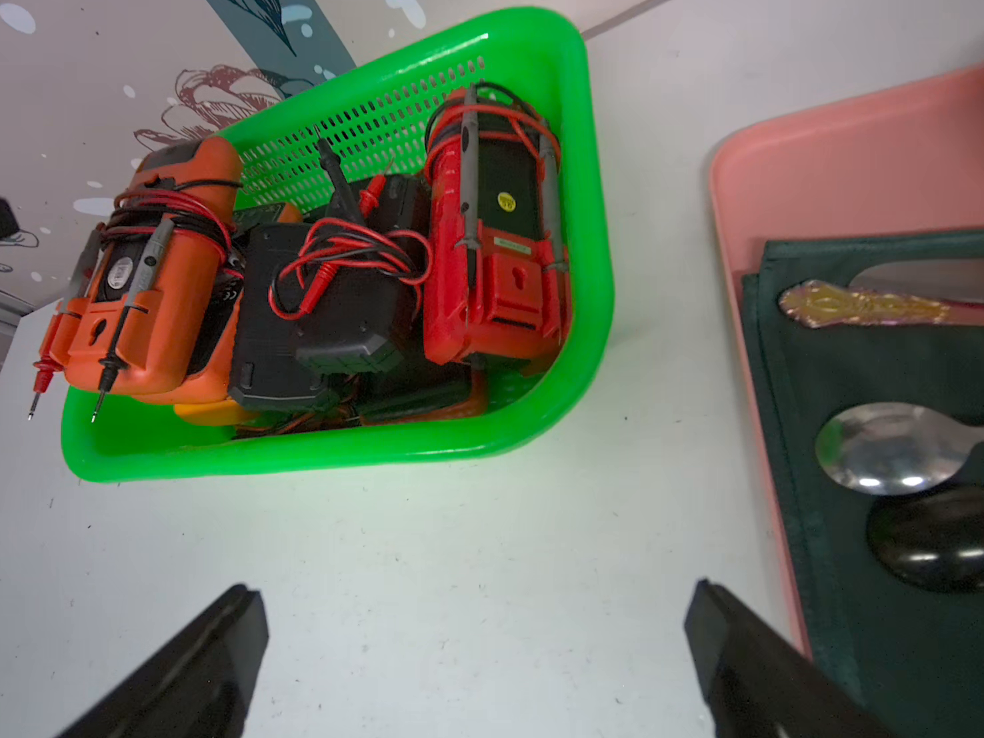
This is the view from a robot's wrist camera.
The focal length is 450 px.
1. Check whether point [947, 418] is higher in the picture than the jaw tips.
yes
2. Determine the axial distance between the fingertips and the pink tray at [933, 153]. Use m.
0.204m
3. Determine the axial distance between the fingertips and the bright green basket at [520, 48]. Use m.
0.272m
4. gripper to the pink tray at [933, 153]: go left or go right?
right
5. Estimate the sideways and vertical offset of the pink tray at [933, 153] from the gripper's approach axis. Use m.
0.251m to the right, then 0.069m up
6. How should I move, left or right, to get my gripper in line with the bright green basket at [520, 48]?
right
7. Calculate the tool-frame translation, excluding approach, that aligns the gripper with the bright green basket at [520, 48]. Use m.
0.028m to the right, then 0.121m up
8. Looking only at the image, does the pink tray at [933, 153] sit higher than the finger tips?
yes
